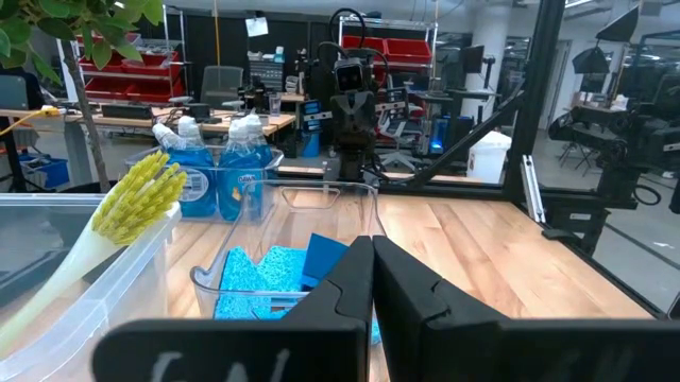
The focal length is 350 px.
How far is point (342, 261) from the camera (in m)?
0.085
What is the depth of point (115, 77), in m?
4.265
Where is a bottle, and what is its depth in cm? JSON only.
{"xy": [189, 154], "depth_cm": 55.8}
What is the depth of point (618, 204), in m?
0.761
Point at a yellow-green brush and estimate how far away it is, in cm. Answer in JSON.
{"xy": [142, 196], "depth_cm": 22.5}
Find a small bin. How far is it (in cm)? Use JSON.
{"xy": [407, 51], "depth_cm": 412.1}
